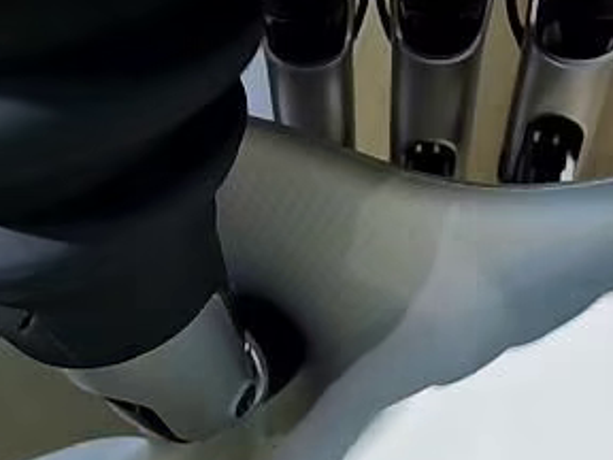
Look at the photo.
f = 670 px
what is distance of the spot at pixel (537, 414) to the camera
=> 10.2 cm
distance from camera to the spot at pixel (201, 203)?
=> 7.8 cm
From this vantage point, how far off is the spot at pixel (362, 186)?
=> 11.5 cm
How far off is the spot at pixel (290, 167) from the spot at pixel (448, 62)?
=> 3.6 cm
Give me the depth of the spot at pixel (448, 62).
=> 12.5 cm
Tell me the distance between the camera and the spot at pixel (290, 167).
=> 11.5 cm
